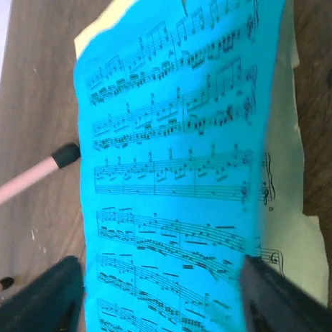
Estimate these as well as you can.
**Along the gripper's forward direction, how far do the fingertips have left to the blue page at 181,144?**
0.090 metres

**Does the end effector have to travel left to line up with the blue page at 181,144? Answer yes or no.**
No

